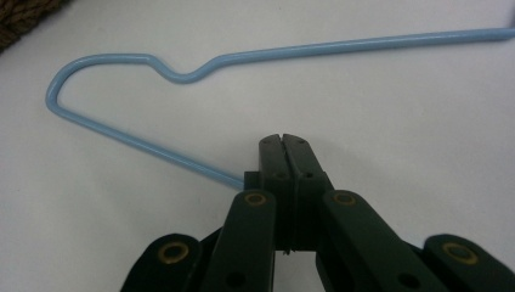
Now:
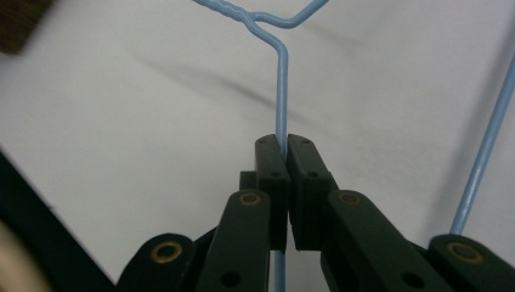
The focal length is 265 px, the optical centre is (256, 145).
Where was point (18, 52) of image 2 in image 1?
out of view
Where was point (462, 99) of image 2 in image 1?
out of view
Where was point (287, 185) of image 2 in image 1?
on the gripper
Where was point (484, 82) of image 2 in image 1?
out of view
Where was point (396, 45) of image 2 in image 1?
out of view
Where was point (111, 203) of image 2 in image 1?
out of view
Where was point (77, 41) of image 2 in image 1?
[95, 115]
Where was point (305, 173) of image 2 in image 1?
on the gripper
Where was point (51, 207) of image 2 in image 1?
out of view
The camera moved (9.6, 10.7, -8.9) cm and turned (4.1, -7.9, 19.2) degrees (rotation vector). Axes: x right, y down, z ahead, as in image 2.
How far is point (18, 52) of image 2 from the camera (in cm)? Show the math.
Same point in image 1: out of view, so can't triangulate
Depth by eye ≈ 24.6 cm
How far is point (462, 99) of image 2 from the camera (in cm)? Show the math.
Same point in image 1: out of view, so can't triangulate
Depth by eye ≈ 13.1 cm
